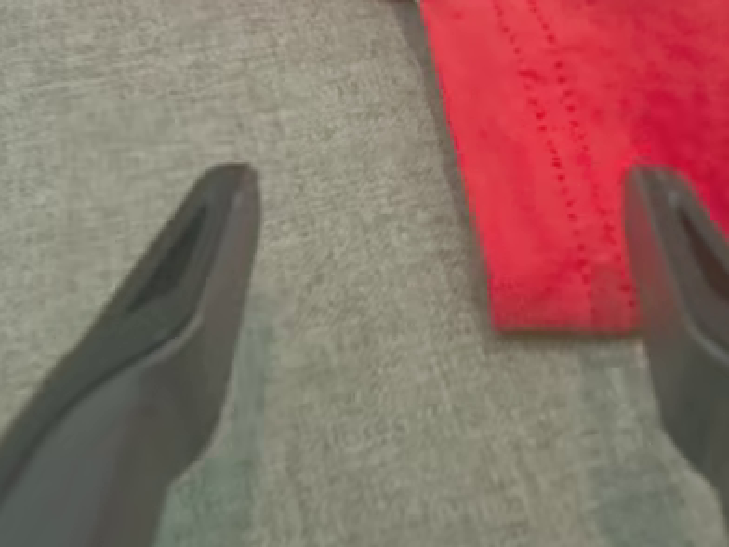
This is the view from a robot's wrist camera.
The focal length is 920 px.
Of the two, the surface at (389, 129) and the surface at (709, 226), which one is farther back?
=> The surface at (389, 129)
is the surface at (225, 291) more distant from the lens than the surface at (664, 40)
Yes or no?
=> No
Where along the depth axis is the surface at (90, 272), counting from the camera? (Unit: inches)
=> 4.8 inches
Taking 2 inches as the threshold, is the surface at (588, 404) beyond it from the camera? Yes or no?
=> Yes
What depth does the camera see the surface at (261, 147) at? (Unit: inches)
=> 5.2 inches
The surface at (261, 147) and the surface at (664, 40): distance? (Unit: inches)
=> 2.3 inches
